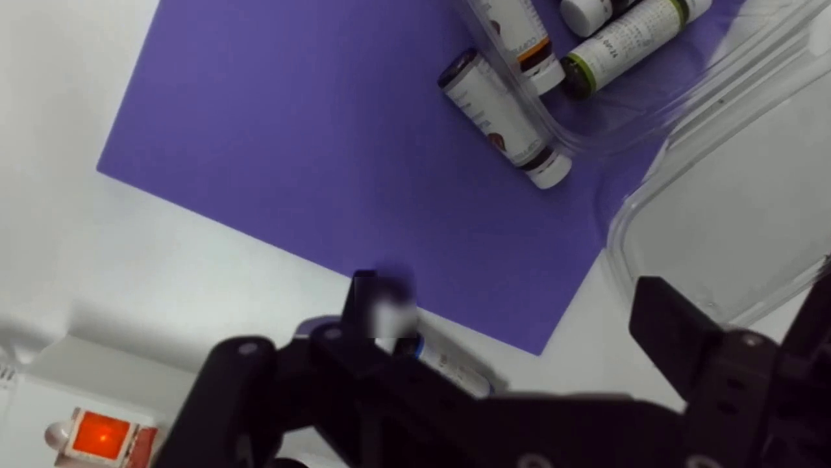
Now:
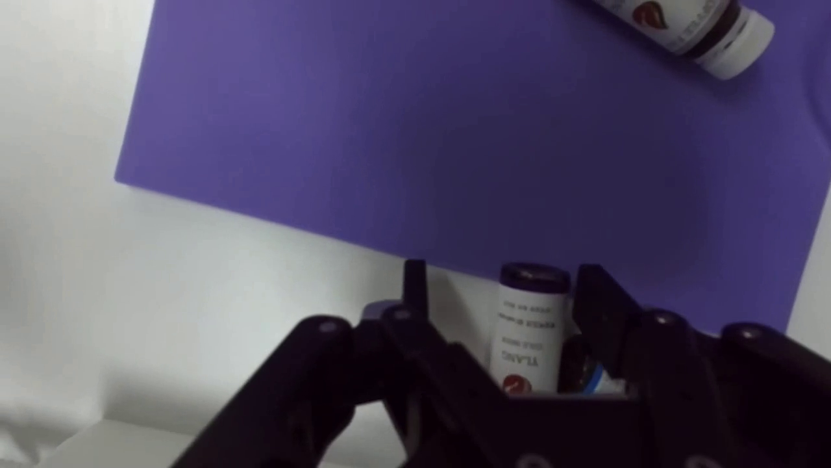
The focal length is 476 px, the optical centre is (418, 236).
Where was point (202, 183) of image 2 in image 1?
[165, 184]
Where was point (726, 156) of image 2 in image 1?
[535, 232]
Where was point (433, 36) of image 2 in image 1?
[354, 113]
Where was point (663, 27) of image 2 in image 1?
[504, 150]
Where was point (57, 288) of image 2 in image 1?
[42, 239]
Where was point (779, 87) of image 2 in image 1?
[578, 194]
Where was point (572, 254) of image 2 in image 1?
[421, 277]
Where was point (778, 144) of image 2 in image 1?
[569, 231]
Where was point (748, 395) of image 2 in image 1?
on the gripper
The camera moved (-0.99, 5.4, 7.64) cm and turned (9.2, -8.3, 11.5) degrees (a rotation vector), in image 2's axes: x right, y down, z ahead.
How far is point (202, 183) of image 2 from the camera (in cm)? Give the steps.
Same point in image 1: (165, 184)
Lens distortion: small
With the camera's turn undone = (165, 184) rotated by (-9.2, 8.3, -11.5) degrees = (249, 303)
Shift in y = 303 - 183 = 120 px
Pixels from centre = 303 - 236 = 67 px
Depth = (focal length * move down - pixels from centre * move ahead) / shift = (476 * 5.4 - 67 * 7.64) / 120 = (2570.4 - 511.88) / 120 = 2058.52 / 120 = 17.2 cm
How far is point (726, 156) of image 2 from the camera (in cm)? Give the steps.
Same point in image 1: (535, 232)
Lens distortion: small
With the camera's turn undone = (535, 232) rotated by (-9.2, 8.3, -11.5) degrees = (617, 278)
Shift in y = 278 - 156 = 122 px
Pixels from centre = 278 - 236 = 42 px
Depth = (focal length * move down - pixels from centre * move ahead) / shift = (476 * 5.4 - 42 * 7.64) / 122 = (2570.4 - 320.88) / 122 = 2249.52 / 122 = 18.4 cm
